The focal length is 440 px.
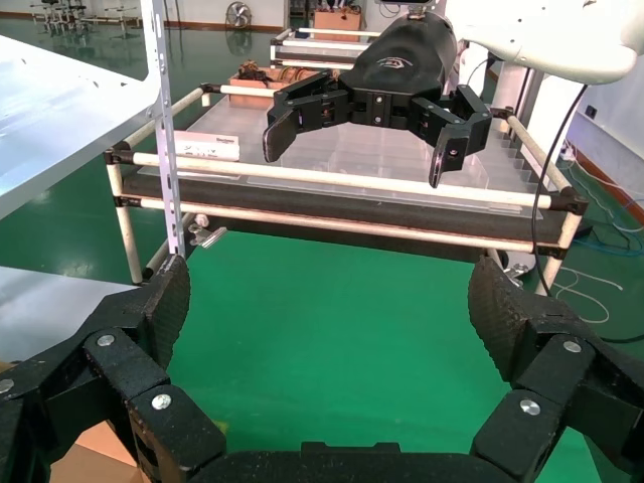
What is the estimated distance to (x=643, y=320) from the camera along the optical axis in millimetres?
1969

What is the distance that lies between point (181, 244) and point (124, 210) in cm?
38.7

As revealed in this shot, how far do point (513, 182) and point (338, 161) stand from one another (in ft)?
1.471

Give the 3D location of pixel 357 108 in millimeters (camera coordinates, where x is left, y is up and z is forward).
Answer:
(-26, 99, 327)

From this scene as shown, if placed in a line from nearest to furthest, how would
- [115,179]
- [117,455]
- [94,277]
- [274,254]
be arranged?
[117,455]
[274,254]
[115,179]
[94,277]

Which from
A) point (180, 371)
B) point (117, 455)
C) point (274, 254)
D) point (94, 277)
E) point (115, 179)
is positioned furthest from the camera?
point (94, 277)

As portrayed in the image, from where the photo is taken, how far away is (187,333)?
0.612 metres

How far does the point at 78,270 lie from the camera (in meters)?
1.969

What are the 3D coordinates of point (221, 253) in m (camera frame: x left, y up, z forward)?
(0.178, -0.021, 0.771)

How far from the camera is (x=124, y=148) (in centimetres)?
104.5

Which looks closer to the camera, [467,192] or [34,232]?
[467,192]

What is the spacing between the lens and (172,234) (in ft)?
2.543

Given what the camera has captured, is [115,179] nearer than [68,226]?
Yes

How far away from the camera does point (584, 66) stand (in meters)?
0.522

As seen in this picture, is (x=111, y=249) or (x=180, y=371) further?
(x=111, y=249)

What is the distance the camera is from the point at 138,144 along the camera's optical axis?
3.829 ft

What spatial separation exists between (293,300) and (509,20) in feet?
1.548

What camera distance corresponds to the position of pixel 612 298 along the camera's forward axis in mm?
2085

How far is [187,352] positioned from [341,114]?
40.6cm

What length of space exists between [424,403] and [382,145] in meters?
0.882

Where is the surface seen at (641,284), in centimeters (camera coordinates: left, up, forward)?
(-157.5, -21.2, 219.3)

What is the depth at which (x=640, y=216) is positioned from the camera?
8.763 ft

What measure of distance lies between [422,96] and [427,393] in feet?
1.280
